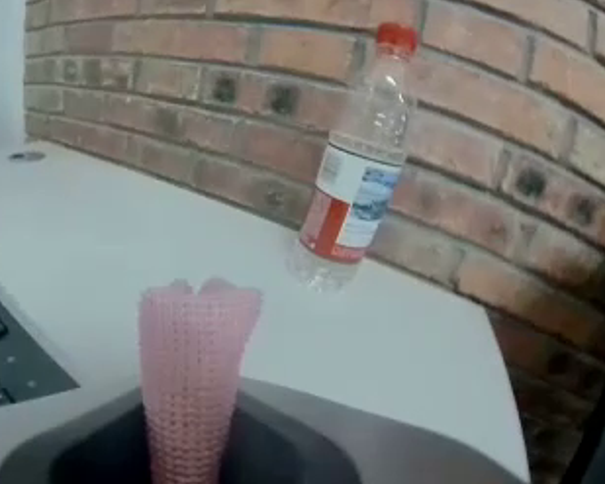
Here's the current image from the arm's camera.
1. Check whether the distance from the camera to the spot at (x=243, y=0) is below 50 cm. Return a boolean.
True
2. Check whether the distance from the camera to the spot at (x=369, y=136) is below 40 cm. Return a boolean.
True
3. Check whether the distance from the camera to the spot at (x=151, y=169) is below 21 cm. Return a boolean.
False
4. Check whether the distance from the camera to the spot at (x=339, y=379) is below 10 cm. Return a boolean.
False
